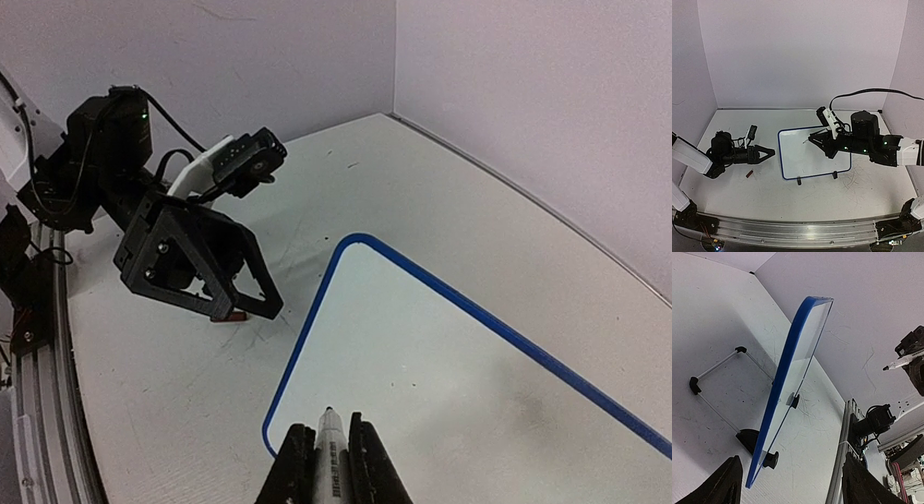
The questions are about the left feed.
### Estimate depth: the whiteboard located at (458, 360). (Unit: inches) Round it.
About 7 inches.

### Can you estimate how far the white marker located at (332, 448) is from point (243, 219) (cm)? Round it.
About 50 centimeters.

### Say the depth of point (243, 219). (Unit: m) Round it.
About 0.55 meters.

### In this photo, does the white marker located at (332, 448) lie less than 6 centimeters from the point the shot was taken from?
No.

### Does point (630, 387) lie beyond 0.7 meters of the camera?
No.

